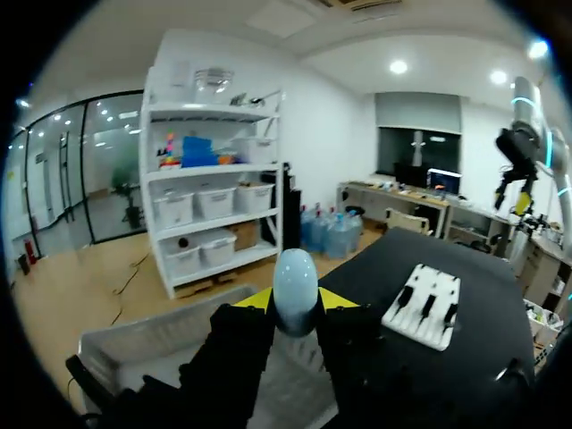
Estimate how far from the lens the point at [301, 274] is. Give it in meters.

0.096 meters from the camera.

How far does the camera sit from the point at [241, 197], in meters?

Somewhere near 1.504 meters.

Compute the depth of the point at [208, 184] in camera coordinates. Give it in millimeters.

1665 millimeters from the camera.

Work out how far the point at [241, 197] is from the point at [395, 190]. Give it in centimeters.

Around 198.5 centimeters.

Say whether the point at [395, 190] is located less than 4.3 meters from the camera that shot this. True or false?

true

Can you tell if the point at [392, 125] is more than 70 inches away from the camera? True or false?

true

